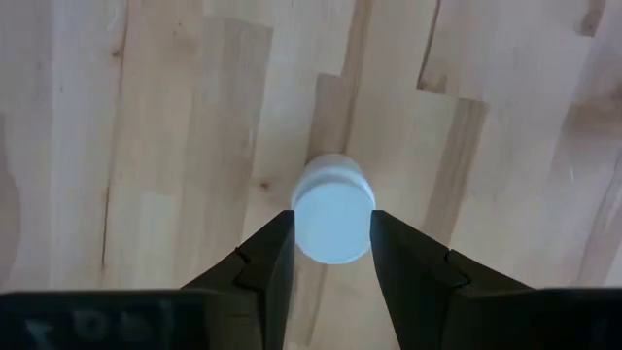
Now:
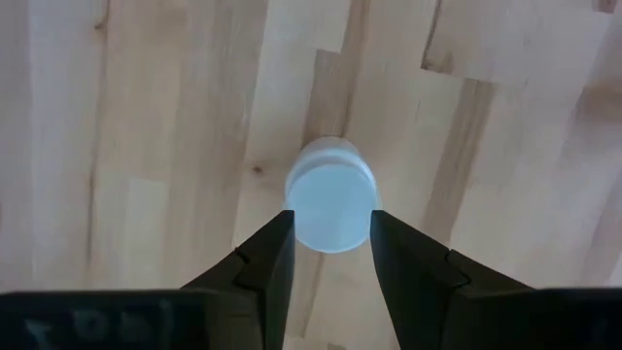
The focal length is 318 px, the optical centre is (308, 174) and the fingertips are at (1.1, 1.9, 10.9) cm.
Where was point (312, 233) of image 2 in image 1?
[316, 245]
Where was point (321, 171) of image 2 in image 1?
[324, 188]
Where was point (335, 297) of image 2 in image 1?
[338, 307]
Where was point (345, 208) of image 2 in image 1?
[346, 222]
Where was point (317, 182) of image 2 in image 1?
[321, 199]
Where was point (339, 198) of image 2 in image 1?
[341, 214]
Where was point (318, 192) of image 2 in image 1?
[321, 209]
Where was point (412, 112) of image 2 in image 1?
[409, 129]
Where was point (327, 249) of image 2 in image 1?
[329, 260]
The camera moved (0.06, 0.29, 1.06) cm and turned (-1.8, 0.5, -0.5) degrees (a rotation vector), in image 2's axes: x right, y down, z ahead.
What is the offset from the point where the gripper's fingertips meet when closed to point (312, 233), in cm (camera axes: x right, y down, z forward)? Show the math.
In image 1: (316, 245)
Lens distortion: small
Without the rotation = (316, 245) rotated by (1.8, -0.5, 0.5) degrees = (313, 235)
Disparity in y = 235 - 233 = 2 px, too small to triangulate
Depth by eye ≈ 11.9 cm
Right of the camera = (x - centre x) · depth / focal length = (312 - 308) · 11.9 / 318 = 0.1 cm
Down from the camera = (y - centre y) · depth / focal length = (233 - 174) · 11.9 / 318 = 2.2 cm
Offset = (right, down, depth) - fingertips = (0.1, 2.2, 11.9) - (1.1, 1.9, 10.9) = (-1.0, 0.3, 1.0) cm
Between the fingers? maybe
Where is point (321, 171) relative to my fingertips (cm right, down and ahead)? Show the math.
In image 1: (324, 188)
Lens distortion: small
Without the rotation = (324, 188) rotated by (1.8, -0.5, 0.5) degrees = (321, 178)
Disparity in y = 178 - 171 = 7 px, too small to triangulate
Depth by eye ≈ 11.4 cm
Right of the camera = (x - centre x) · depth / focal length = (321 - 308) · 11.4 / 318 = 0.5 cm
Down from the camera = (y - centre y) · depth / focal length = (171 - 174) · 11.4 / 318 = -0.1 cm
Offset = (right, down, depth) - fingertips = (0.5, -0.1, 11.4) - (1.1, 1.9, 10.9) = (-0.6, -2.0, 0.5) cm
Between the fingers? maybe
